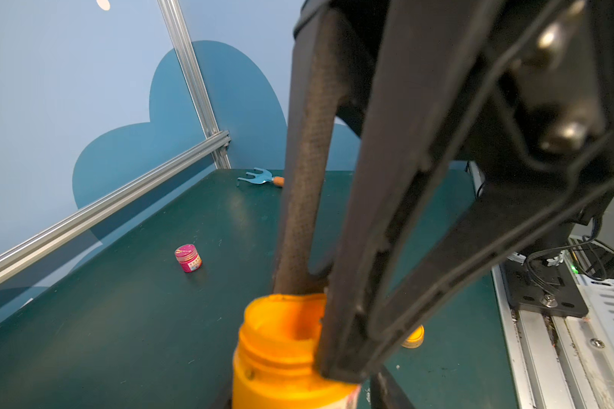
**Question:** If the camera were pointing due south, would the small magenta paint jar at (186, 253) be east or west of the orange-yellow plastic paint jar at (285, 398)?
[1] east
[2] west
**Answer:** [1]

**Question:** If the small magenta paint jar at (186, 253) were removed, would the number of items to the left of the gripper, from the camera's view, go down?
[1] yes
[2] no
**Answer:** [1]

